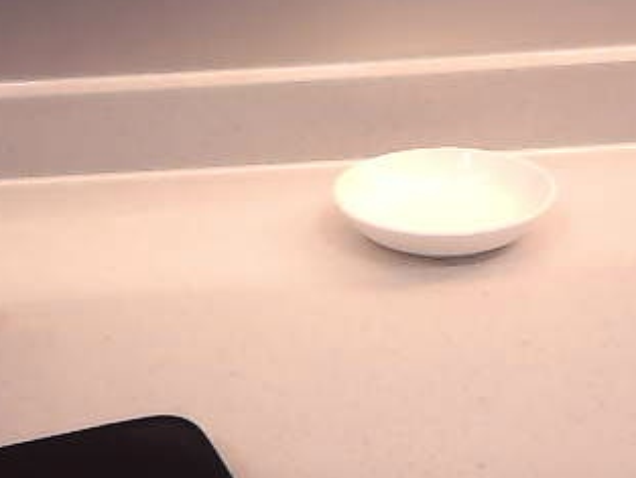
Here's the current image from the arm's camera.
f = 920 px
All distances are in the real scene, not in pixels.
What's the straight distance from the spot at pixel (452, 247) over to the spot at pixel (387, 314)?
~4.7 centimetres

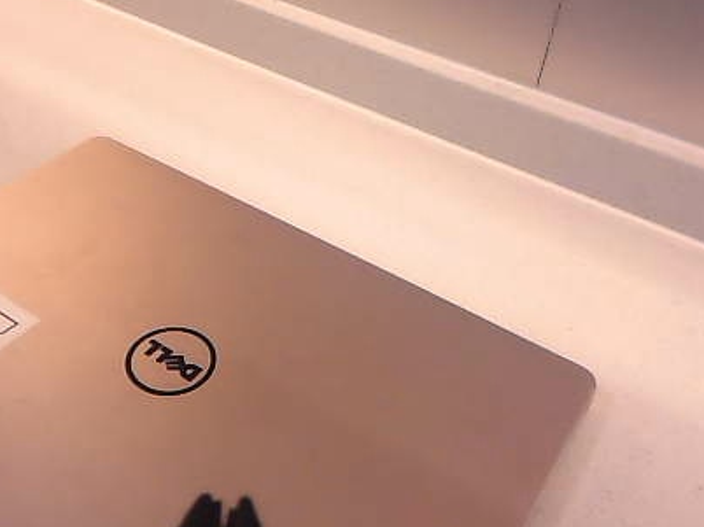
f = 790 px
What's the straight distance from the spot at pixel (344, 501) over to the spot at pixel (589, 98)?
~30.7 centimetres

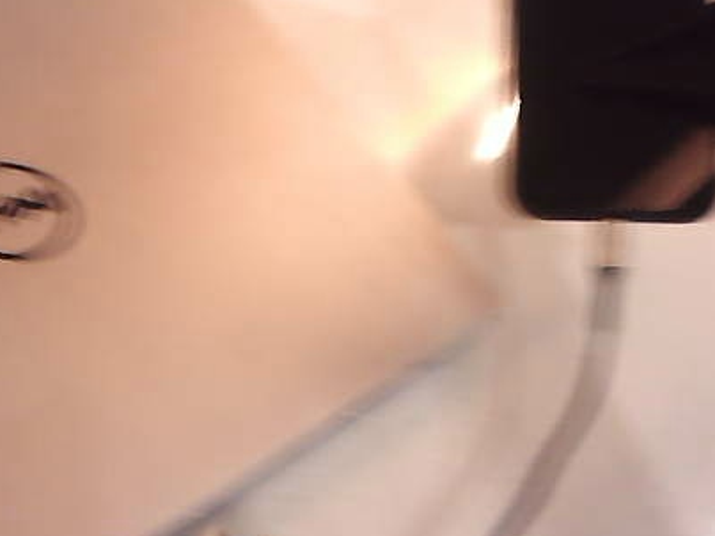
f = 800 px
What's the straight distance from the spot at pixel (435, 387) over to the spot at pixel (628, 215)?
~9.9 centimetres

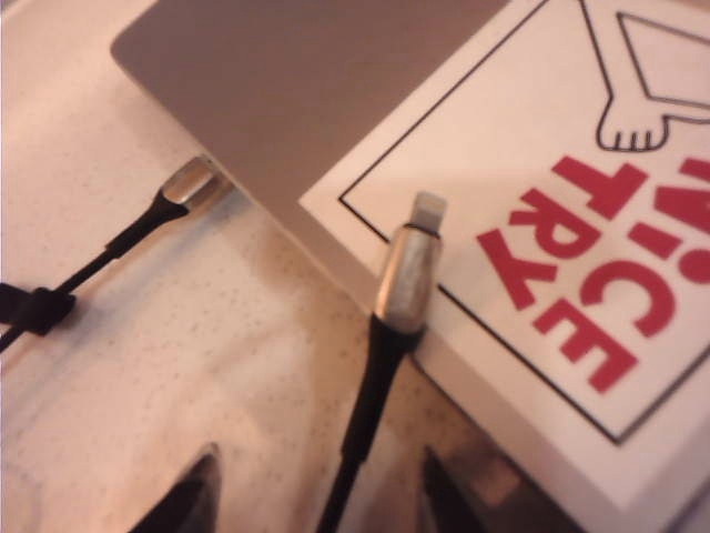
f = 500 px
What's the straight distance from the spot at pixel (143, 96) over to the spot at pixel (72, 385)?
~12.2 centimetres

